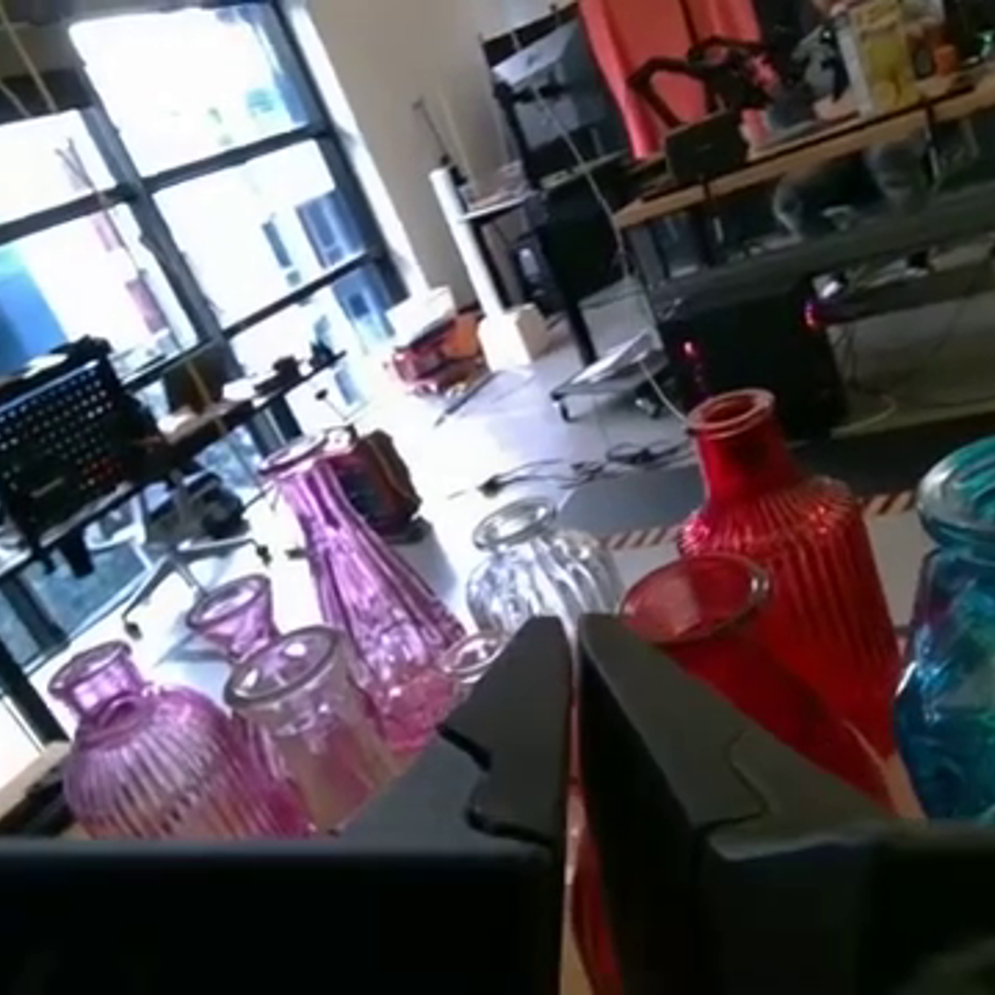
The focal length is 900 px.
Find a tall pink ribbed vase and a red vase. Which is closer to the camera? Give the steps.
Tall pink ribbed vase: at (385, 609), depth ≈ 41.4 cm
Red vase: at (783, 520), depth ≈ 27.4 cm
Compare the depths: 27.4 < 41.4
Closer: red vase
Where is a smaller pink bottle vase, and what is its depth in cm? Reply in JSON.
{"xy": [169, 778], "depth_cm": 30.9}
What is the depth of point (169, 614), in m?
3.62
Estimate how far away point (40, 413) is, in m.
2.35
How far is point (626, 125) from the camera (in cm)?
335.1
